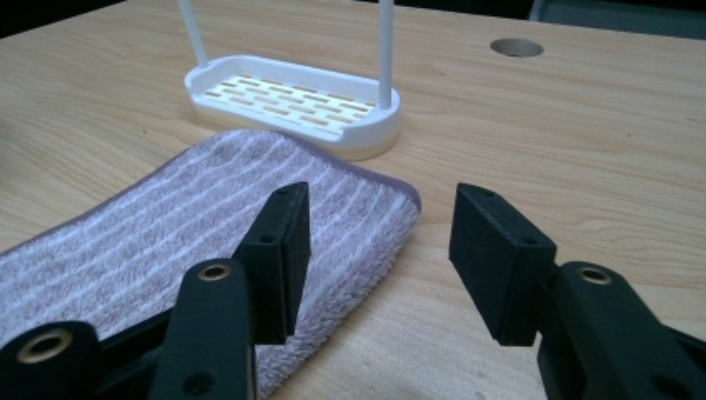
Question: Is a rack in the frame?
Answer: Yes

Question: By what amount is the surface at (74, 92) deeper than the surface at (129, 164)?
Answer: Approx. 3.1in

